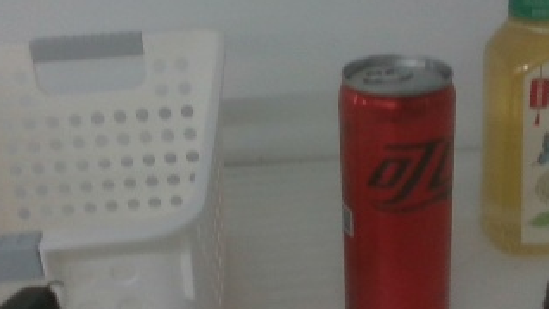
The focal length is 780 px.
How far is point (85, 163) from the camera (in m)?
0.528
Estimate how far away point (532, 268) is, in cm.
49.0
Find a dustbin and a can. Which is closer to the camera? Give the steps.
Dustbin: pixel (109, 171), depth: about 53.2 cm
Can: pixel (399, 202), depth: about 38.0 cm
Compare the depths: 38.0 < 53.2
Closer to the camera: can
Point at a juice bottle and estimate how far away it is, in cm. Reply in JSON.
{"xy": [542, 109], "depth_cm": 45.9}
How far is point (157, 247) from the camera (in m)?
0.278
